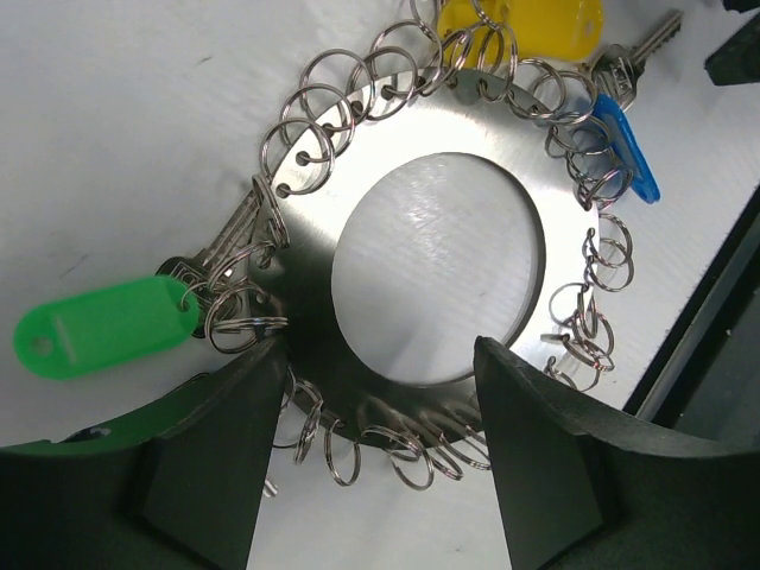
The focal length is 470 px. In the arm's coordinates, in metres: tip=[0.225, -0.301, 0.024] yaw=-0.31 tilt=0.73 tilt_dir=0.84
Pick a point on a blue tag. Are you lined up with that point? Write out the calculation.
Blue tag: at (608, 112)
Spot straight below the gripper: (366, 335)
Error right in the image ≈ 0.089 m
Error up in the image ≈ 0.076 m
Image right, in the arm's axes = (cos(yaw), sin(yaw)) = (cos(-0.31), sin(-0.31)) = (0.952, -0.305)
Image up, in the arm's axes = (-sin(yaw), cos(yaw)) = (0.305, 0.952)
Move = error right × image right + error up × image up = 0.089 × (0.952, -0.305) + 0.076 × (0.305, 0.952) = (0.108, 0.045) m
Target = tip + move = (0.225, -0.301) + (0.108, 0.045) = (0.333, -0.256) m
Distance to move = √(0.108² + 0.045²) = 0.117 m
Lined up (within 0.02 m)? 0.117 ≥ 0.02, so no
